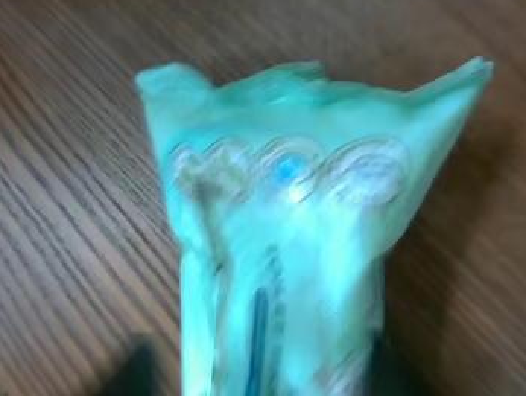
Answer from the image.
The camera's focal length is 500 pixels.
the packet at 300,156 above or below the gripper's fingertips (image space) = above
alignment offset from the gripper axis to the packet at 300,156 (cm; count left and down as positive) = (-0.7, -3.7)
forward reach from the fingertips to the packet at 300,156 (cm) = 1.4
